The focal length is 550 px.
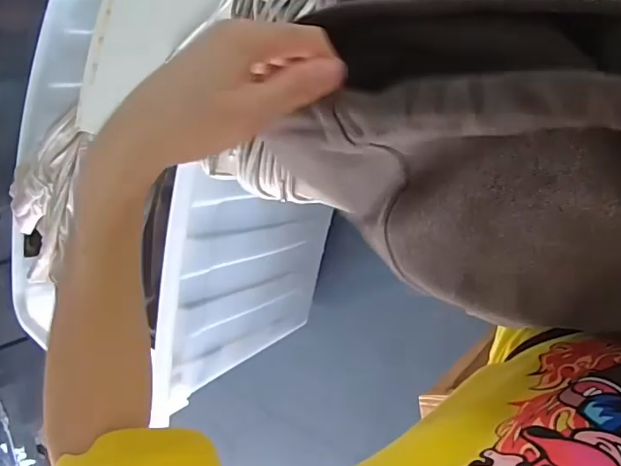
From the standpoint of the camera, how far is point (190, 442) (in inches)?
12.56

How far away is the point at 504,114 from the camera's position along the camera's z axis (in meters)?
0.241

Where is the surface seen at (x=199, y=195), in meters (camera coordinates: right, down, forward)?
(-0.198, -0.071, 0.953)

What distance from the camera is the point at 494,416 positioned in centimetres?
27.0

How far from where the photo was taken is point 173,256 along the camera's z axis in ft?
3.150

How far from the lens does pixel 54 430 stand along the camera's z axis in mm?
302

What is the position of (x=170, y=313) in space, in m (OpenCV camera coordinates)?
(-0.268, 0.135, 0.993)

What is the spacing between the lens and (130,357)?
0.310m

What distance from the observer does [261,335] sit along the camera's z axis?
4.599ft

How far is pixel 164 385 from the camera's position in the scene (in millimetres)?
1039

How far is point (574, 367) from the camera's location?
0.965 feet
